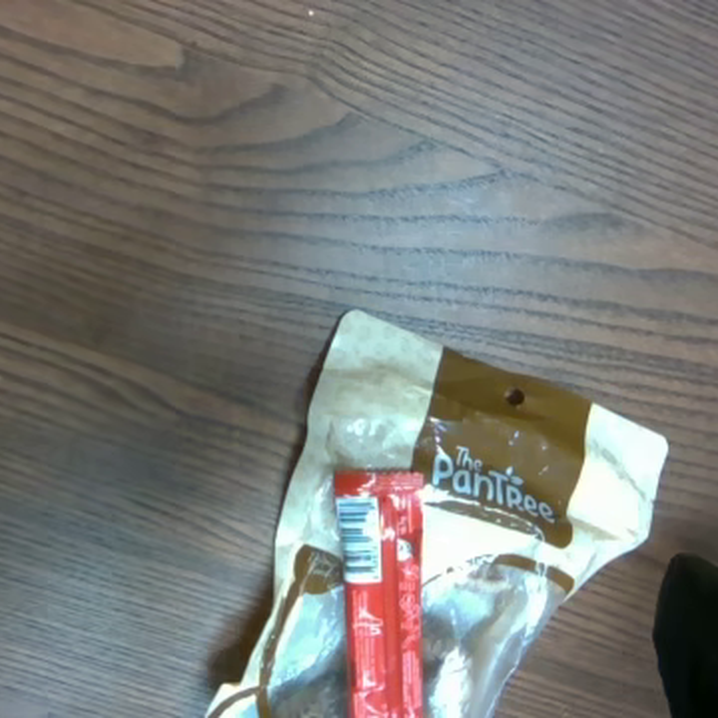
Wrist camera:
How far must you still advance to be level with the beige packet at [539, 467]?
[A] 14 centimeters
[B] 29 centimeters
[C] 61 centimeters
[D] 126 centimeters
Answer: [A]
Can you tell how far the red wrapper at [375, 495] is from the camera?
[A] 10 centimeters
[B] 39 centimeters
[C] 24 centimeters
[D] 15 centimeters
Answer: [C]
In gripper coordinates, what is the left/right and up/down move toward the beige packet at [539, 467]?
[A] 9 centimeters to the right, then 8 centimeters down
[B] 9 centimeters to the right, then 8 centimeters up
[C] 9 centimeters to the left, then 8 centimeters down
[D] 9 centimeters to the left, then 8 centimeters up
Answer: [A]
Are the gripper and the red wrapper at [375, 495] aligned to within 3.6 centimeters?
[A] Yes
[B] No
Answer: [B]
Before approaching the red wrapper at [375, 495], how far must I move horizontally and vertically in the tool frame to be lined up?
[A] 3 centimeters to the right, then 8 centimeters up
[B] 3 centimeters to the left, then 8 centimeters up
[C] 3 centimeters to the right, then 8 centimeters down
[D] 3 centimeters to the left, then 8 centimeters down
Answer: [C]
